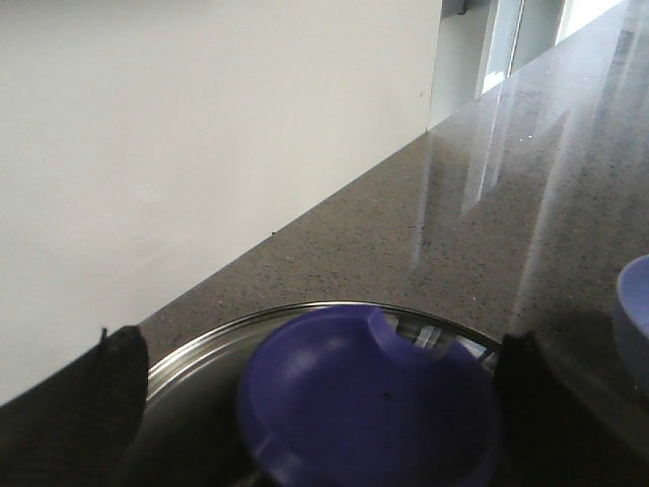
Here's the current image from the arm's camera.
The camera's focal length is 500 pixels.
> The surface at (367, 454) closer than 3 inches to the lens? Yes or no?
no
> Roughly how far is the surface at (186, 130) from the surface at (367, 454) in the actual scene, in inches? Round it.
I'd say 12 inches.
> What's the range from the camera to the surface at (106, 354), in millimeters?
That's 92 millimeters.
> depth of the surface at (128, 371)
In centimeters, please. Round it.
The surface at (128, 371) sits about 9 centimeters away.
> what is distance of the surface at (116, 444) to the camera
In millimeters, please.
I'd estimate 91 millimeters.
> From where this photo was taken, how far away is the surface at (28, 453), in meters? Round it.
The depth is 0.06 meters.
